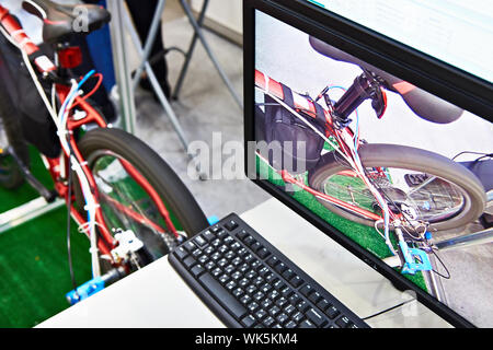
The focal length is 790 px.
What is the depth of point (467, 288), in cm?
170.2
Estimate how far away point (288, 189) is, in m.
1.972
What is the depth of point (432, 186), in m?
1.679
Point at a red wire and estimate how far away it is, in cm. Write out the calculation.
Position in the image: (91, 92)
Edges: (69, 109), (102, 74)
Apparent size = √((102 - 69)² + (109 - 74)²) = 48 px
Actual size ≈ 15.3 cm
Depth = focal length × actual size / apparent size = 790 × 15.3 / 48 = 251.8 cm
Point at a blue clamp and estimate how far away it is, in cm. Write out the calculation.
Position in the image: (84, 290)
Edges: (67, 300), (103, 280)
Apparent size = √((103 - 67)² + (300 - 280)²) = 41 px
Actual size ≈ 10.8 cm
Depth = focal length × actual size / apparent size = 790 × 10.8 / 41 = 208.1 cm
